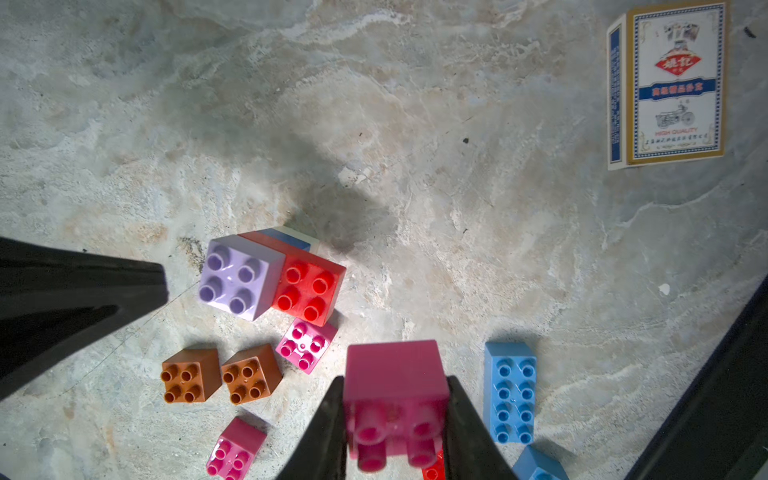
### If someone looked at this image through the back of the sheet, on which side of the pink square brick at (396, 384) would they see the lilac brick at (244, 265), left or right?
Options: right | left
right

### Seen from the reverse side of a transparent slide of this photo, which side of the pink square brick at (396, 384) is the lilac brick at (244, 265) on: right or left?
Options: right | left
right

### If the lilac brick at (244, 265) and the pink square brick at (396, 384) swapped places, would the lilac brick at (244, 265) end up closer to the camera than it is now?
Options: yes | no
yes

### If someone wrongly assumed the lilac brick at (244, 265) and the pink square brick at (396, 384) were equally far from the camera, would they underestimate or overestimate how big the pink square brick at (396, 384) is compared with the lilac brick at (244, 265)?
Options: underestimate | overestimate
overestimate

